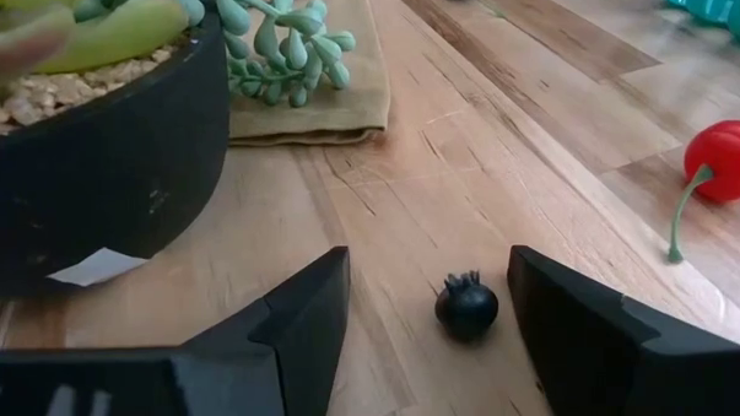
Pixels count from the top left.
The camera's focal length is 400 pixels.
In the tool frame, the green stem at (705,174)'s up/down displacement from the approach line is 2 cm up.
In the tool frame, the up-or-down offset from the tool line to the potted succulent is 4 cm up.
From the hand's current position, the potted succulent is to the left.
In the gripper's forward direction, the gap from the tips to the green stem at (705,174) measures 2 cm.
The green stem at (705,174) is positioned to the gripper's right.
